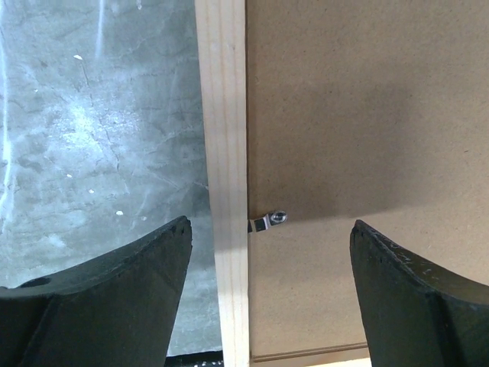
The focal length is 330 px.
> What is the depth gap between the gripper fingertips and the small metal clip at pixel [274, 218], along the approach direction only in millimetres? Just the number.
10
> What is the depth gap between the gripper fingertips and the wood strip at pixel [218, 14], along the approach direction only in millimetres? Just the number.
33
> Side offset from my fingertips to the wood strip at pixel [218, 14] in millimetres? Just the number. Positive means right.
-16
